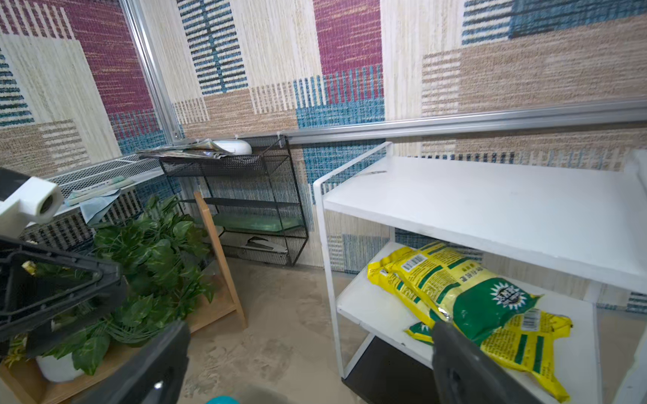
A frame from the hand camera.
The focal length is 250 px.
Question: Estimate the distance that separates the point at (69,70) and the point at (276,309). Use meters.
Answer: Roughly 0.719 metres in a straight line.

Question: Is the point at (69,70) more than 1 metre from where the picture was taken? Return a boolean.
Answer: False

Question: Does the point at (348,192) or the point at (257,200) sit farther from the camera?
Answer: It would be the point at (257,200).

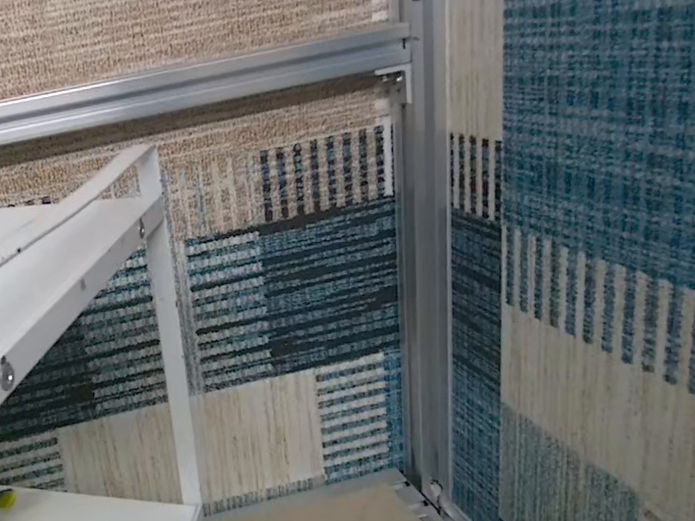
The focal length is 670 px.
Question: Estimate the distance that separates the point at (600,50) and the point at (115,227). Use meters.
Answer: Roughly 0.332 metres in a straight line.

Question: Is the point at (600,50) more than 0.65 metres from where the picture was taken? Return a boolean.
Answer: False

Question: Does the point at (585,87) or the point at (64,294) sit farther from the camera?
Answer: It would be the point at (585,87).

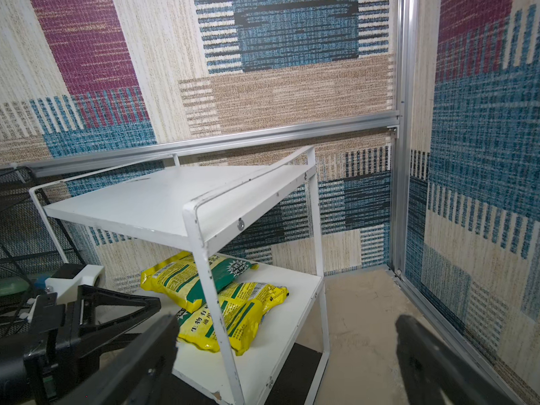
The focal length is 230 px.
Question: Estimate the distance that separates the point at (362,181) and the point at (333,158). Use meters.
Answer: Roughly 0.104 metres in a straight line.

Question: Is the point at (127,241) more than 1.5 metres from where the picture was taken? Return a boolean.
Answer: False

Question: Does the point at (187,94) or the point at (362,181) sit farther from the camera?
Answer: It would be the point at (362,181).

